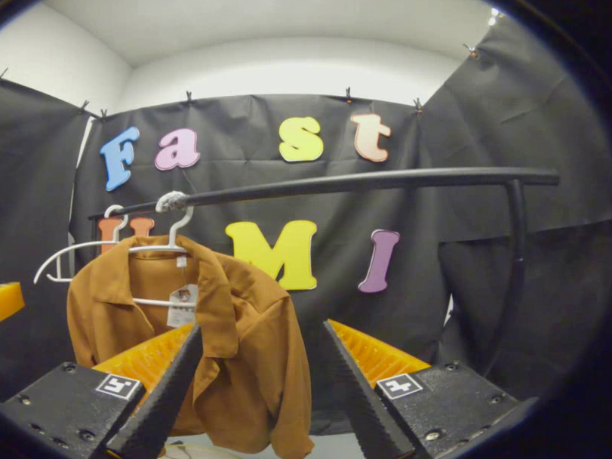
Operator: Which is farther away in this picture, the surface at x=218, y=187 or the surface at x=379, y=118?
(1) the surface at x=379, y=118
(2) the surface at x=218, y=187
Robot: 1
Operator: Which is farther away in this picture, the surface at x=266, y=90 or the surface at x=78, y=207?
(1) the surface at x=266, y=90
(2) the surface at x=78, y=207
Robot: 1
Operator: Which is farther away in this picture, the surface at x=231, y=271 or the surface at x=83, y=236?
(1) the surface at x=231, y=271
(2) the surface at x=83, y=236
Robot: 2
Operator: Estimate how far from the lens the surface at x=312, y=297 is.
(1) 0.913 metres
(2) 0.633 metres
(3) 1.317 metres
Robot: 1
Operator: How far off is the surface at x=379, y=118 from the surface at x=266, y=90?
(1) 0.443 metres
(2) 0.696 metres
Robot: 2
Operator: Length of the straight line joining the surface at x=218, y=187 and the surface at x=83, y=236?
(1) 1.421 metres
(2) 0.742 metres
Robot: 2
